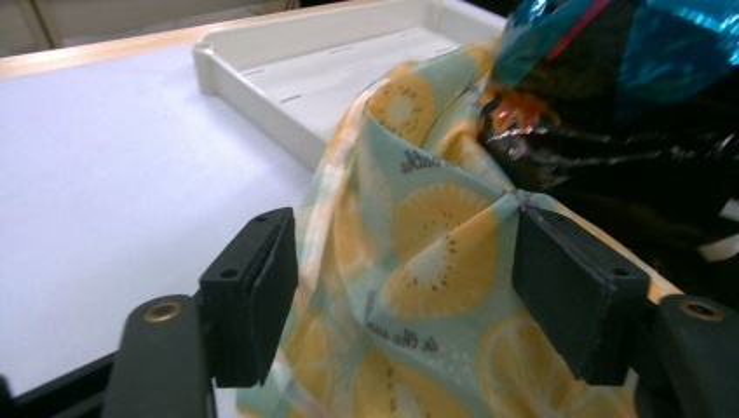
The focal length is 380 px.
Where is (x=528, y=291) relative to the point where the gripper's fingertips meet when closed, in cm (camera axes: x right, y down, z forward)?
(2.7, 1.1, -2.8)

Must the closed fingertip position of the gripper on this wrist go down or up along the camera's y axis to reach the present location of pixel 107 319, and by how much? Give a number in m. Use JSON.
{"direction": "down", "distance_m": 0.041}

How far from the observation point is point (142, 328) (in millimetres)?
61

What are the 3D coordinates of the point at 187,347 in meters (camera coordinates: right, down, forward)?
(-0.027, 0.021, 0.056)

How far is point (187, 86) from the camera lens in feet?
0.991

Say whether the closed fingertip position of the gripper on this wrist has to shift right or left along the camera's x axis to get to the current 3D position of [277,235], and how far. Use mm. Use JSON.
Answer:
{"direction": "left", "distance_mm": 31}

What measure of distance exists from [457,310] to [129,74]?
0.323 meters

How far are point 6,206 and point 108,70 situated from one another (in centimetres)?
15.3

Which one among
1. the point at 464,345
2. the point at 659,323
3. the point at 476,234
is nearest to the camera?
the point at 659,323

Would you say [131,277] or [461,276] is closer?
[461,276]

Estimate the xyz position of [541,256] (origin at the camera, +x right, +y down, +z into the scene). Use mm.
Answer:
(37, 10, 82)

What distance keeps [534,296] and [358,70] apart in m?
0.332

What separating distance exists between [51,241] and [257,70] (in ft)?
0.710

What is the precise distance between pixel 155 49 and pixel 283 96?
5.14 inches

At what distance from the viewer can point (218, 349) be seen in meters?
0.069

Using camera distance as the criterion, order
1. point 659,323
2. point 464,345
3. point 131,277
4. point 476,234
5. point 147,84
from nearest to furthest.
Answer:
point 659,323 → point 476,234 → point 464,345 → point 131,277 → point 147,84

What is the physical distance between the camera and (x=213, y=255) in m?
0.196

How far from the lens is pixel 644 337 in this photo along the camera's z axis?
0.063m

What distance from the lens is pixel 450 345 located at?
116 millimetres

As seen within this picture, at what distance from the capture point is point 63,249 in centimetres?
18.6

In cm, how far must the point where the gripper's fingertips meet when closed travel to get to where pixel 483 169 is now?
4.4

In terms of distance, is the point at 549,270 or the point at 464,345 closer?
the point at 549,270

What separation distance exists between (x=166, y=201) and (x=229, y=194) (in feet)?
0.112

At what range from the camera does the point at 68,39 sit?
1130 millimetres

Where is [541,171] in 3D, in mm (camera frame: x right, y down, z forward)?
(59, -13, 131)

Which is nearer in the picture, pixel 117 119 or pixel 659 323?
pixel 659 323

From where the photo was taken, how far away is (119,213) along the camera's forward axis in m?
0.206
